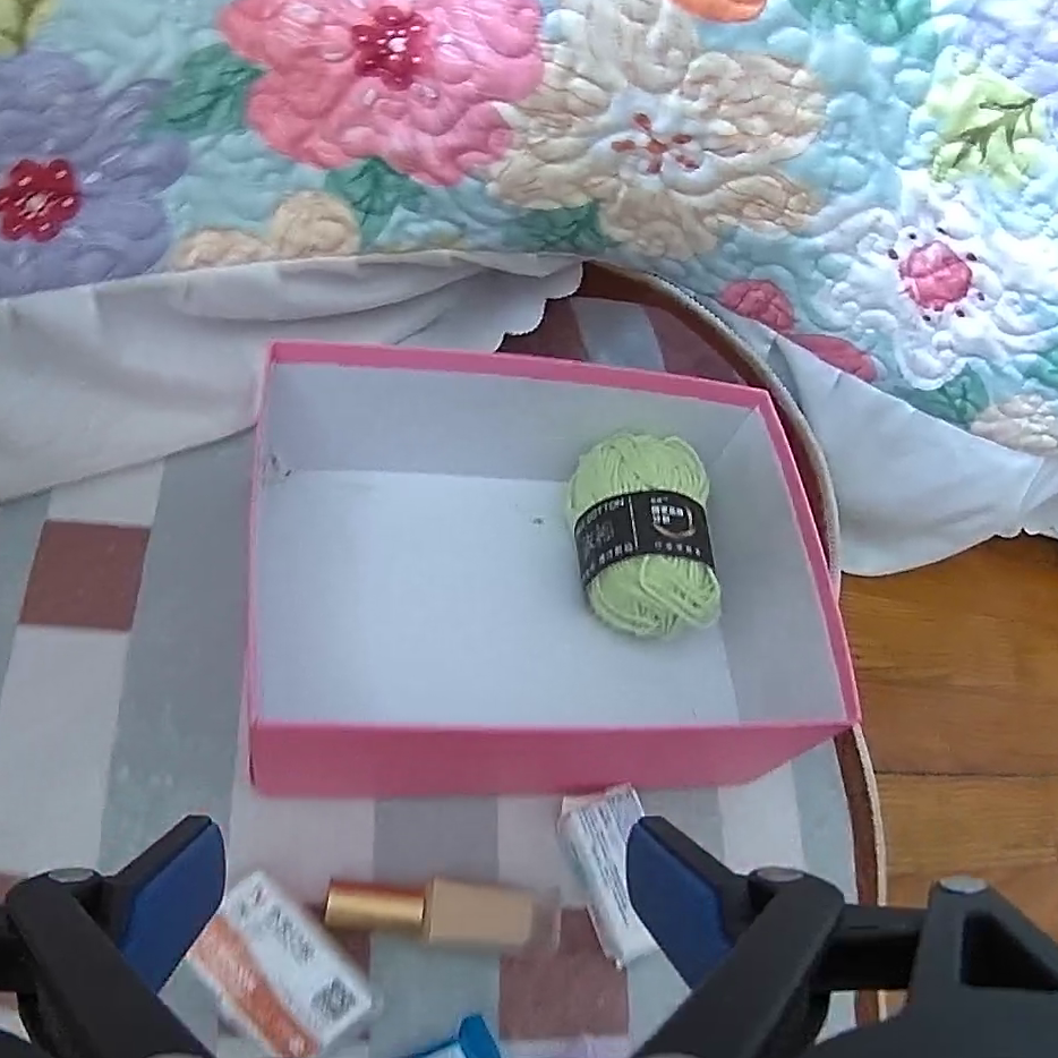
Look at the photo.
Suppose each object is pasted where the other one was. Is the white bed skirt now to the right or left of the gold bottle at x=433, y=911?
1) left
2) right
2
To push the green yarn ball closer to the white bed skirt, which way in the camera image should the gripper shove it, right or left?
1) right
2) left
2
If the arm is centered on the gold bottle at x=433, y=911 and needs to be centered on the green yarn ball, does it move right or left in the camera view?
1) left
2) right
2
